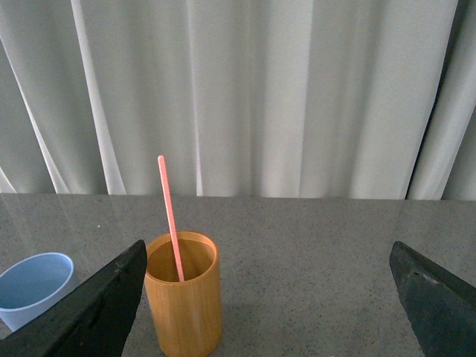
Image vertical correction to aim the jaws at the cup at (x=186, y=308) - Down.
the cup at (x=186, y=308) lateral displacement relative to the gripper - Left 0.060 metres.
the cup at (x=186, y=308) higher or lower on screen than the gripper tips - Lower.
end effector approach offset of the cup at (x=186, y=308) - 0.114 metres.
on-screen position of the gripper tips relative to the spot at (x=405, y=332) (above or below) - Above.
